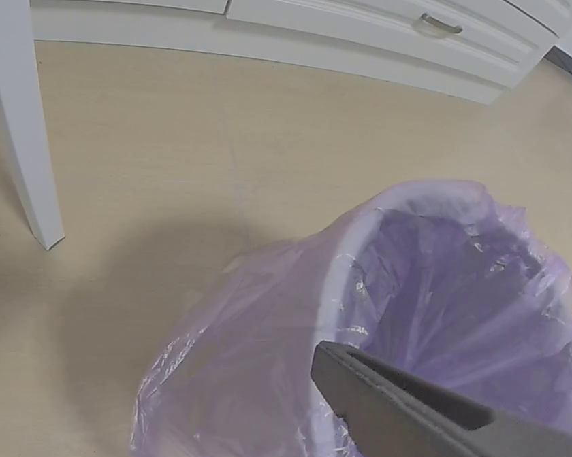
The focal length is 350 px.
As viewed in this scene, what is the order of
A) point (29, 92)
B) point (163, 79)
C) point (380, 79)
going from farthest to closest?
point (380, 79)
point (163, 79)
point (29, 92)

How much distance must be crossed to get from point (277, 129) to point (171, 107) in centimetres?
16.4

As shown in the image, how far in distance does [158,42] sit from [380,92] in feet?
1.464

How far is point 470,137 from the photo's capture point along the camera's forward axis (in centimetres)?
79.4

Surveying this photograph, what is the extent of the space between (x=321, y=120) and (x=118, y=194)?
1.169 ft

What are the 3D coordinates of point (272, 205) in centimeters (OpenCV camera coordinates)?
(-1.7, -2.9, 46.5)

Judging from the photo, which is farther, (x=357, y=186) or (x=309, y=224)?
(x=357, y=186)

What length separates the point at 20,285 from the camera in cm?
28.2

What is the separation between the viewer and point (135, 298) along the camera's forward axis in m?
0.337

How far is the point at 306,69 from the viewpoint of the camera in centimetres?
63.3

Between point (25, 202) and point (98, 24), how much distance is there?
34.6cm

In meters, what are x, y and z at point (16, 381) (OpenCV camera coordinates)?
(-0.231, 0.155, 0.250)

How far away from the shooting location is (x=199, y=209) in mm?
413

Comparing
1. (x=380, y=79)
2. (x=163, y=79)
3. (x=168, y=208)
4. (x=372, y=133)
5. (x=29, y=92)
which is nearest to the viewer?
(x=29, y=92)

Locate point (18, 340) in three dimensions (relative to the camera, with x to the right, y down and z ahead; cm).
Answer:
(-23.9, 11.8, 26.4)

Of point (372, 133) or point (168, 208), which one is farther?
point (372, 133)

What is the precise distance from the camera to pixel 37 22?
0.366 meters

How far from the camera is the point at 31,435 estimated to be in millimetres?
241

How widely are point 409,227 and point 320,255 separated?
6.4 centimetres

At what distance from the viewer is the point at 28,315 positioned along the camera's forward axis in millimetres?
276

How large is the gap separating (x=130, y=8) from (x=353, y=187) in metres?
0.424

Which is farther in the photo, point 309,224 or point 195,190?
point 309,224

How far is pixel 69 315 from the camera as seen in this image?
0.977 feet
